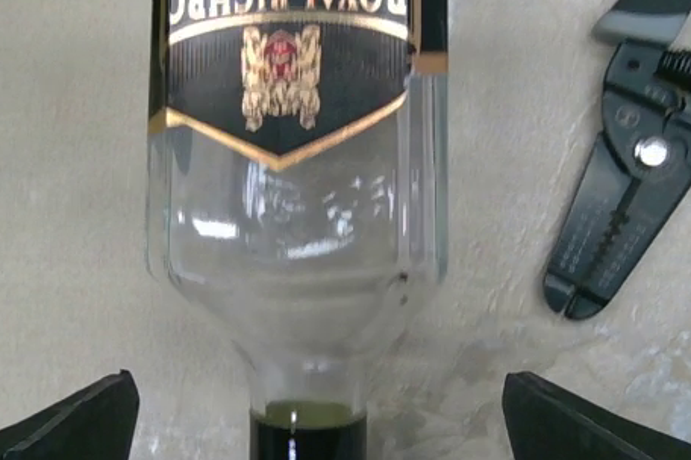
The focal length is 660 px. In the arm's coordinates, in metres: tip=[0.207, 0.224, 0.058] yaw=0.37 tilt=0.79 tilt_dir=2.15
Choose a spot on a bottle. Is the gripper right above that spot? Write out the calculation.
Bottle: at (297, 65)
Going straight down, the gripper lands at: (322, 385)
Gap right in the picture ≈ -0.001 m
Gap up in the picture ≈ 0.067 m
Picture right, in the arm's axes = (cos(yaw), sin(yaw)) = (cos(0.37), sin(0.37)) = (0.932, 0.362)
Picture up, in the arm's axes = (-sin(yaw), cos(yaw)) = (-0.362, 0.932)
Move = gap right × picture right + gap up × picture up = -0.001 × (0.932, 0.362) + 0.067 × (-0.362, 0.932) = (-0.025, 0.062) m
Goal = tip + move = (0.207, 0.224) + (-0.025, 0.062) = (0.182, 0.286) m
Distance to move = √((-0.025)² + 0.062²) = 0.067 m
Lined up (within 0.02 m)? 0.067 ≥ 0.02, so no
